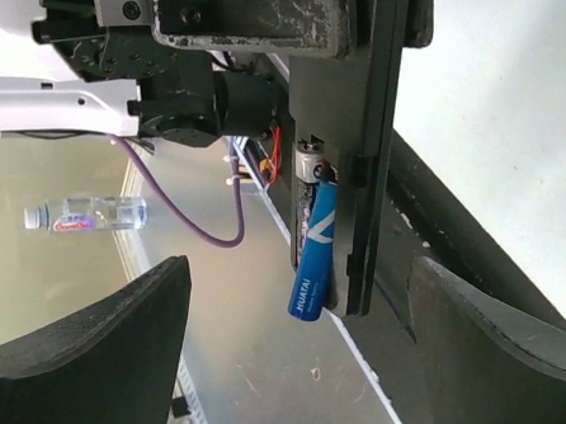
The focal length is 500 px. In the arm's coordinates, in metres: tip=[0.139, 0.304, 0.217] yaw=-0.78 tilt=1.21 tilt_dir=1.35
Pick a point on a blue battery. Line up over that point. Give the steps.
Blue battery: pixel (314, 248)
Where the gripper would land: (298, 262)
Error right in the image ≈ 0.007 m
Error up in the image ≈ 0.004 m
Image right, in the arm's axes = (cos(yaw), sin(yaw)) = (cos(-0.78), sin(-0.78)) = (0.711, -0.703)
Image up, in the arm's axes = (-sin(yaw), cos(yaw)) = (0.703, 0.711)
Move = error right · image right + error up · image up = 0.007 · (0.711, -0.703) + 0.004 · (0.703, 0.711) = (0.008, -0.002) m
New position = tip + move = (0.139, 0.304) + (0.008, -0.002) = (0.147, 0.302) m
Distance to move = √(0.008² + (-0.002)²) = 0.008 m
Lined up before the move (within 0.02 m)? 0.008 < 0.02, so yes
